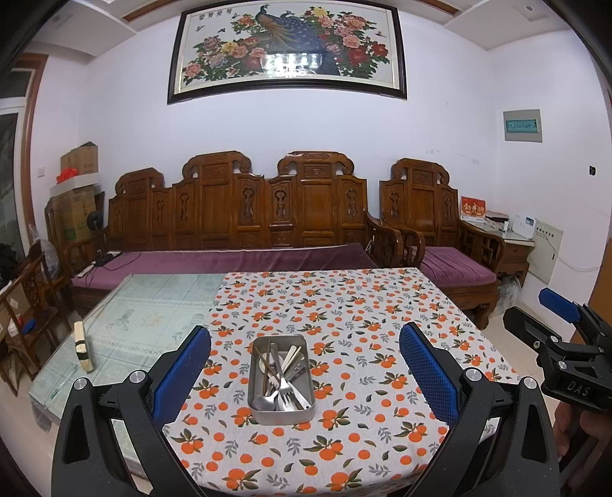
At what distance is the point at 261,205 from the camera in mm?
1552

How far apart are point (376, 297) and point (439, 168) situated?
1.390 metres

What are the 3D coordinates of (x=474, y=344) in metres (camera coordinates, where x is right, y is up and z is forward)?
(0.490, -0.245, 0.519)

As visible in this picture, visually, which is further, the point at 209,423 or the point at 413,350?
the point at 209,423

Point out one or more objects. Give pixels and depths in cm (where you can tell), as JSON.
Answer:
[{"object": "orange-print tablecloth", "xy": [344, 306], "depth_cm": 74.1}, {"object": "metal tray", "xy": [306, 411], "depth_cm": 35.0}, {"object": "glass-topped table", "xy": [145, 317]}, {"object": "carved wooden sofa", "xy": [237, 218], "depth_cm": 155.4}, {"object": "small banded block", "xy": [82, 346]}]

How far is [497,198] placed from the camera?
5.344 feet

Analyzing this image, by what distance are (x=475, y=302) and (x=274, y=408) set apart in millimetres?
1346

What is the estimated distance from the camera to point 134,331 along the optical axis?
57.1 cm

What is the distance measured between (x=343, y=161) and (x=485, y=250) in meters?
1.179

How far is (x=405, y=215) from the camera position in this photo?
160.9 centimetres

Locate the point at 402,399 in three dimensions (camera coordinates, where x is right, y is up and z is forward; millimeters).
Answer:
(204, -292, 401)

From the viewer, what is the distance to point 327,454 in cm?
30.0

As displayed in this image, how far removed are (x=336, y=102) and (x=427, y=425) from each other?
5.863 feet

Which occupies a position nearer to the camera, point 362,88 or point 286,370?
point 286,370

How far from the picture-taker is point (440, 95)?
1341 mm

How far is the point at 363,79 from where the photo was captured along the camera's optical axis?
1304mm

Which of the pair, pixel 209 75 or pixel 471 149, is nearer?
pixel 209 75

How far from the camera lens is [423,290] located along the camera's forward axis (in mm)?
821
